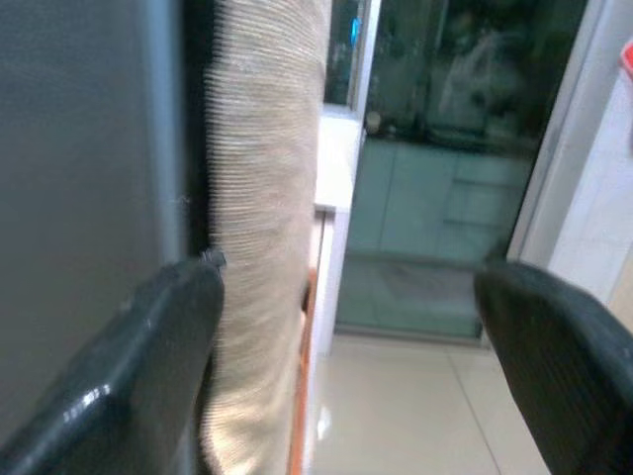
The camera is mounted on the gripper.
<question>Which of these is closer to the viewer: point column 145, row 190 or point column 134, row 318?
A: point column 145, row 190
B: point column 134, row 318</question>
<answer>B</answer>
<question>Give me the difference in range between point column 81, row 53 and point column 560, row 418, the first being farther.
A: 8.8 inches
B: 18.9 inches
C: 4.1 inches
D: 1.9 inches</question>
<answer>D</answer>
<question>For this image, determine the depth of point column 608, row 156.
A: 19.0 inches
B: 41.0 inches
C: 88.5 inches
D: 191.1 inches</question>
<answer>B</answer>
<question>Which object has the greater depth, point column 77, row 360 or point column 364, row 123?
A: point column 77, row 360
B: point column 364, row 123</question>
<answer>B</answer>
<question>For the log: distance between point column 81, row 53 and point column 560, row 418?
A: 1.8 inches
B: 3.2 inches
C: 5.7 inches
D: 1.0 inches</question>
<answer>C</answer>
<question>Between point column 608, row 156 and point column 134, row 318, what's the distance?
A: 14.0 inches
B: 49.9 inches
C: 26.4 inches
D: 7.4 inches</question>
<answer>B</answer>
